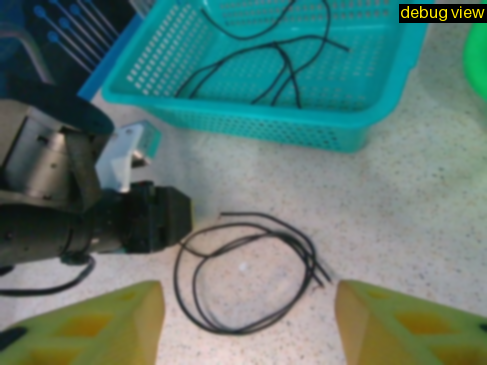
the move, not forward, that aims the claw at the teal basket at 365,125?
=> 8.7 centimetres right, 1.5 centimetres up.
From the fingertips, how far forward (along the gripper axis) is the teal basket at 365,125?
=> Around 14.7 centimetres.
